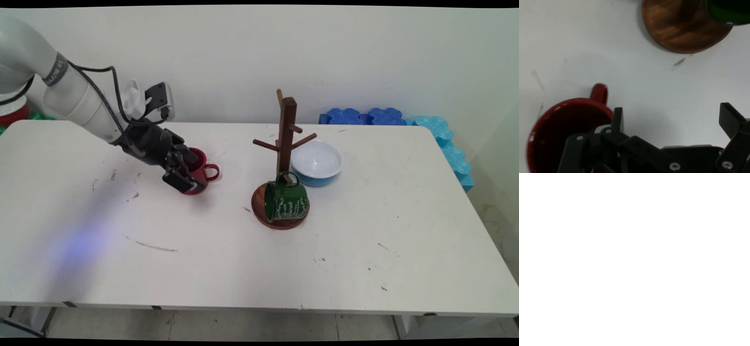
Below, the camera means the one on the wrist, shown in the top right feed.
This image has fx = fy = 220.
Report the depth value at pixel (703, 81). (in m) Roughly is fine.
0.33 m
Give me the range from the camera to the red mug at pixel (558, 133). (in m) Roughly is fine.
0.27 m
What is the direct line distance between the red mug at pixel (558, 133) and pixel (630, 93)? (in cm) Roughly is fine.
11 cm
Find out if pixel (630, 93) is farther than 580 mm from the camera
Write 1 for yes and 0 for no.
0
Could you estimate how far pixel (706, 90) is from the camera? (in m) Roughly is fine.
0.33 m
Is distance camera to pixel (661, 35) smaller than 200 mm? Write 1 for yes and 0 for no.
0
